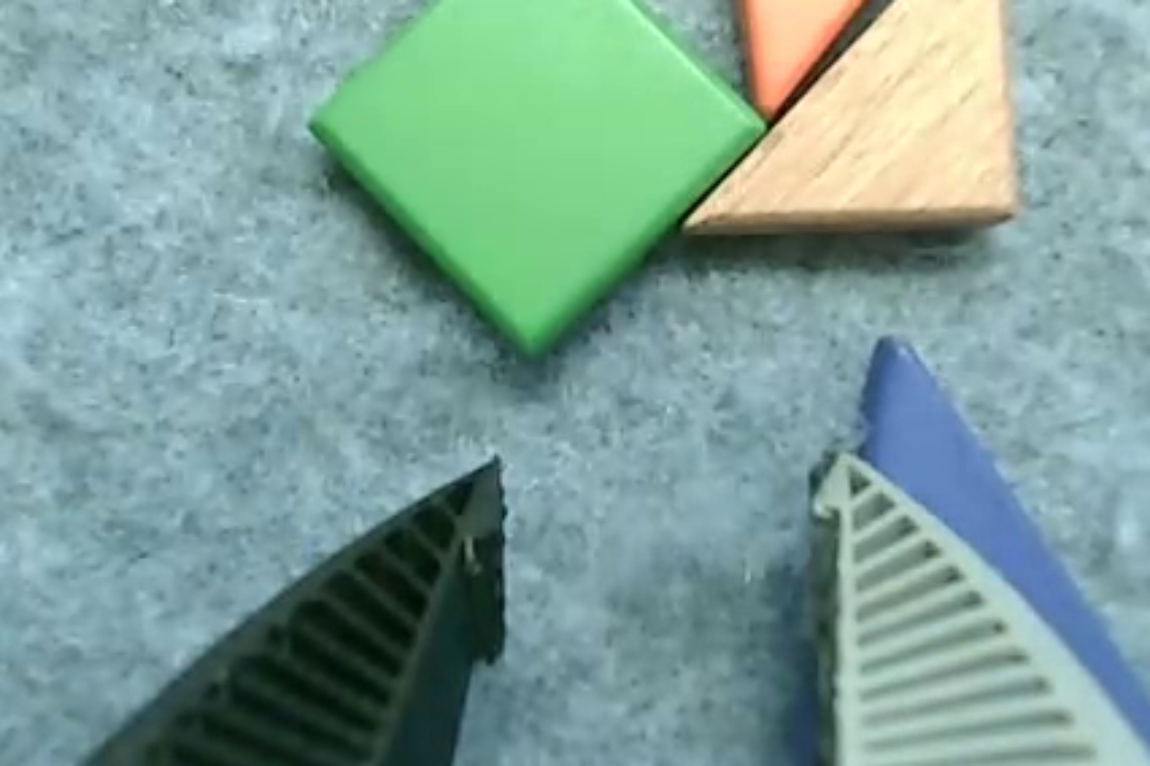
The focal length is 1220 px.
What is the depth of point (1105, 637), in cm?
12.3
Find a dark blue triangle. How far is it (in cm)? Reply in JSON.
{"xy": [916, 411], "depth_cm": 12.5}
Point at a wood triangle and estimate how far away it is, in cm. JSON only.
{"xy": [900, 122], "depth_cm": 12.7}
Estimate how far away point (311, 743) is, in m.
0.09
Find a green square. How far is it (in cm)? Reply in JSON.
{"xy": [535, 128], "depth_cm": 12.8}
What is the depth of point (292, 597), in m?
0.10
